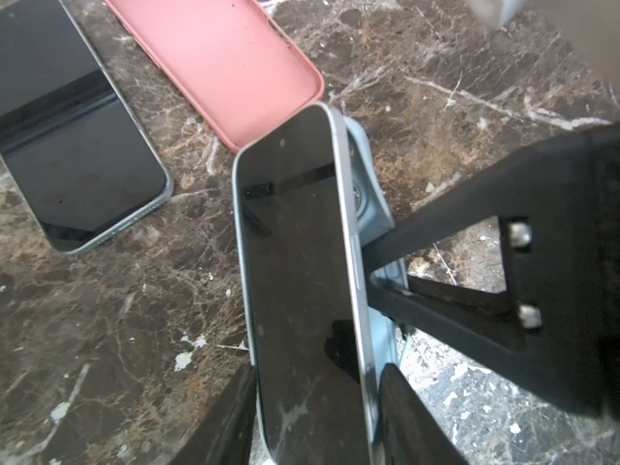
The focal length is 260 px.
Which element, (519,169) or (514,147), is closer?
(519,169)

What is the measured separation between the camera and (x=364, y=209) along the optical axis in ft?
0.327

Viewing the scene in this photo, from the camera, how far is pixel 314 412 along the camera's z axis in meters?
0.095

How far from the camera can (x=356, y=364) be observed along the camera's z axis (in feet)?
0.271

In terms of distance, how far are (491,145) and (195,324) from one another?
219 mm

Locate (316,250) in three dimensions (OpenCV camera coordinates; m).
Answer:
(0.002, 0.006, 0.094)

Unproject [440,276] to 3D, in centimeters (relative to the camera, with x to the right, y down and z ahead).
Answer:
(8.1, 2.5, 16.0)

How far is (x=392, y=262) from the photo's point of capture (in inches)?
4.01

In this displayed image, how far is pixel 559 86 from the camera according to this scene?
0.619 feet

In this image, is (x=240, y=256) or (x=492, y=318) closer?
(x=492, y=318)

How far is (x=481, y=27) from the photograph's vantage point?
7.60 inches

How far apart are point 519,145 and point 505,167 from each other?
0.510ft

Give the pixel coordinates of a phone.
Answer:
(297, 261)

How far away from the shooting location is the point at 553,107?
0.185 m

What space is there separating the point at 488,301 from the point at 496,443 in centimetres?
11.1

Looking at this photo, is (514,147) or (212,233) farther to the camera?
(514,147)

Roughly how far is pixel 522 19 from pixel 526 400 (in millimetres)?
253

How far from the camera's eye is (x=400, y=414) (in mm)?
71
